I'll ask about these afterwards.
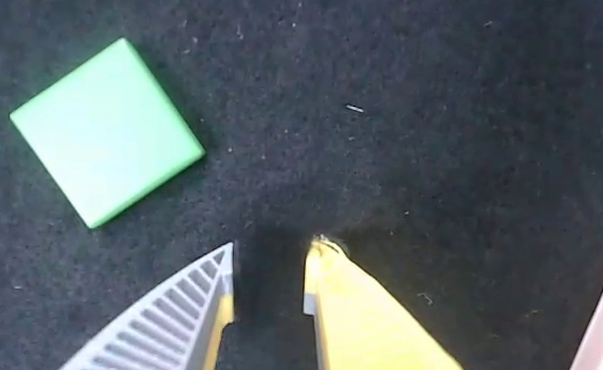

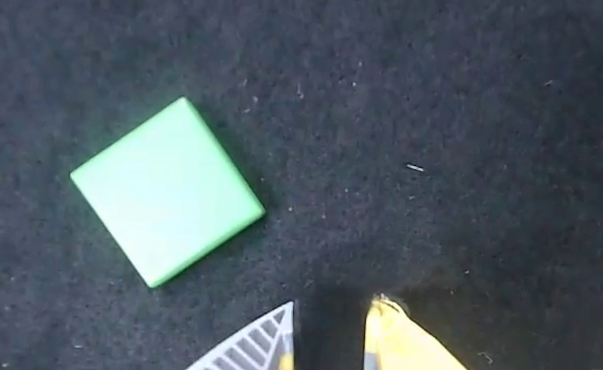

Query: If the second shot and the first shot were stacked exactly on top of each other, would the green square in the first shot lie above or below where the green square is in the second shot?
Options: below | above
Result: above
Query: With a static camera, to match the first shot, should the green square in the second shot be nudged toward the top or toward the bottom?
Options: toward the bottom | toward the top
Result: toward the top
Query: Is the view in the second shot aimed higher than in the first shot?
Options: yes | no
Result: yes
